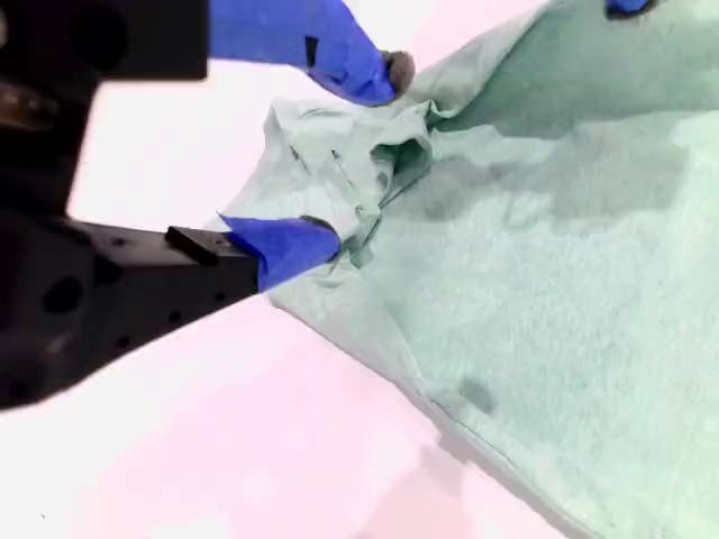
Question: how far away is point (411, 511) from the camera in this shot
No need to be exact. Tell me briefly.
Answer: Around 17 cm.

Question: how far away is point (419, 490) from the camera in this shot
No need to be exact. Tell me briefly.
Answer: Around 17 cm.

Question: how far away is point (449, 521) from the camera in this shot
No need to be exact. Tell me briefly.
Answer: Around 16 cm.

